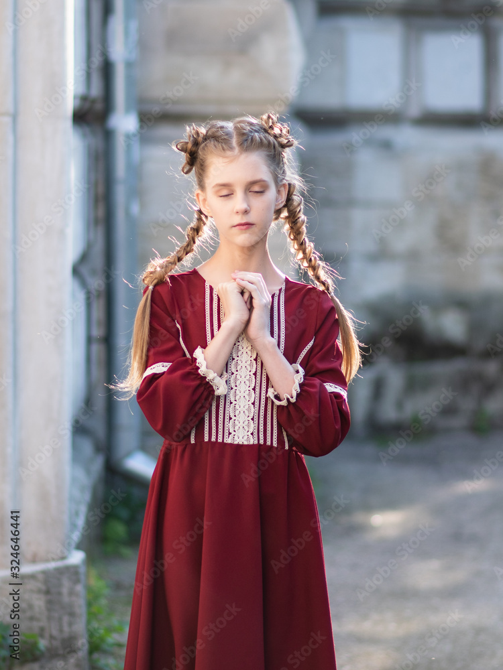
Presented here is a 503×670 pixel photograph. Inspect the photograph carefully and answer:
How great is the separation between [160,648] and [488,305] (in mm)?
9754

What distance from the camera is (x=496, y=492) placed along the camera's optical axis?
10359 millimetres

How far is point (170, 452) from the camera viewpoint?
4.16 metres

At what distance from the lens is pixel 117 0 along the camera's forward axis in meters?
8.62

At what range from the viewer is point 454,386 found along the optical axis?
13.3 m

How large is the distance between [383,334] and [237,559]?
9.03m

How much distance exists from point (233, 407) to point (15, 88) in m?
1.82

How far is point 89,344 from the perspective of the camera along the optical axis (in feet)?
28.7

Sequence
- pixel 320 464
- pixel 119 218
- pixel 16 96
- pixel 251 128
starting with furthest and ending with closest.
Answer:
pixel 320 464, pixel 119 218, pixel 16 96, pixel 251 128

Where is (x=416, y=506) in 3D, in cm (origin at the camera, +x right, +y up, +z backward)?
(106, -111, -995)

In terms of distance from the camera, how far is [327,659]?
4.04 meters

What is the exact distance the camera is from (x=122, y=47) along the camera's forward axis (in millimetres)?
8703

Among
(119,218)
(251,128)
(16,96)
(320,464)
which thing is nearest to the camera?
(251,128)

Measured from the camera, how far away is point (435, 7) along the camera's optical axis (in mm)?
12687

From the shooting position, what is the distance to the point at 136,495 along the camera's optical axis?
900cm

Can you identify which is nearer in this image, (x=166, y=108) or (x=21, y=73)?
(x=21, y=73)

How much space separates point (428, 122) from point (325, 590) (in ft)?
30.3

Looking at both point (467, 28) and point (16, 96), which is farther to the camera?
point (467, 28)

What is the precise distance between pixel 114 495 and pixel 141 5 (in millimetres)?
2923

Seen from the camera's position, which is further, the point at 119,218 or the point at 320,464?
the point at 320,464

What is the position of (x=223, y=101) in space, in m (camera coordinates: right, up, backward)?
(-0.17, 1.42, -9.41)

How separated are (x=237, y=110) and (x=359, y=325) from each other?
3.46m

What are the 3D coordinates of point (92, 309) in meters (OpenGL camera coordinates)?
(-0.89, 0.14, -8.70)
